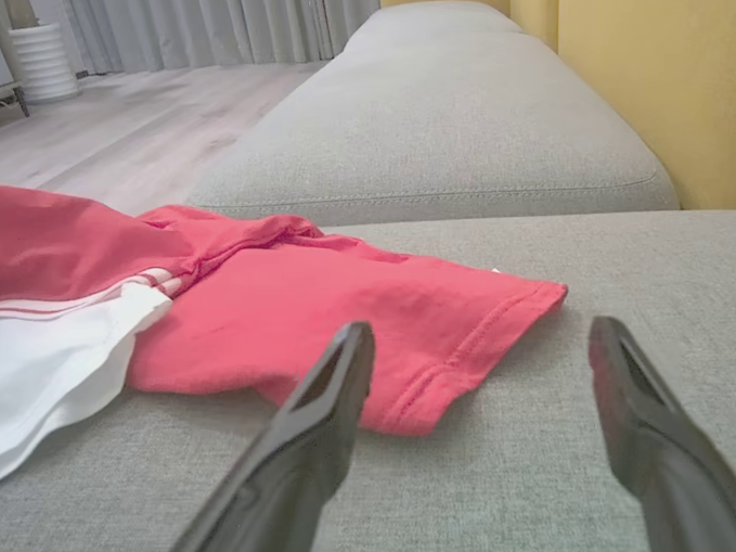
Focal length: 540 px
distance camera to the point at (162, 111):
2.644 m
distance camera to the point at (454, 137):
0.606 m
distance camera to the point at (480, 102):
0.695 m
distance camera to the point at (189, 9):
3.540 m
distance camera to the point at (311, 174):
0.589 m
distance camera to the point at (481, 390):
0.216 m
